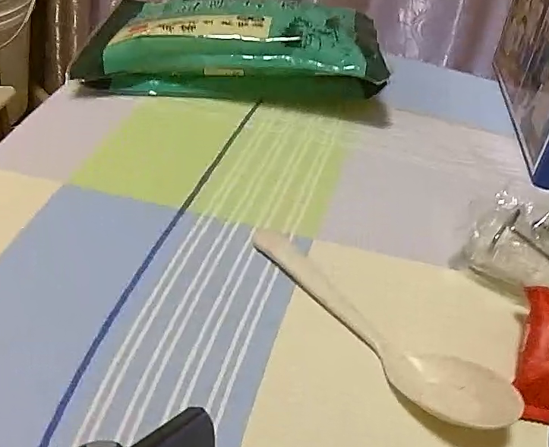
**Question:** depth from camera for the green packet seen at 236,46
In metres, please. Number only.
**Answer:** 0.380

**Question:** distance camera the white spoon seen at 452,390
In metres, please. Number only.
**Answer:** 0.223

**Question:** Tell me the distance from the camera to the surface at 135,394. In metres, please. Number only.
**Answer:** 0.215

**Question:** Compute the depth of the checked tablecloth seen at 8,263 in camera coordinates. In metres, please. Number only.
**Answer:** 0.263

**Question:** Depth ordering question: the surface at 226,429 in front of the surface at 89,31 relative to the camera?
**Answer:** yep

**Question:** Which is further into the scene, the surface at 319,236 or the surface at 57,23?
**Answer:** surface at 57,23

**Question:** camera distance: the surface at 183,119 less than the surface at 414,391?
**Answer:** nope

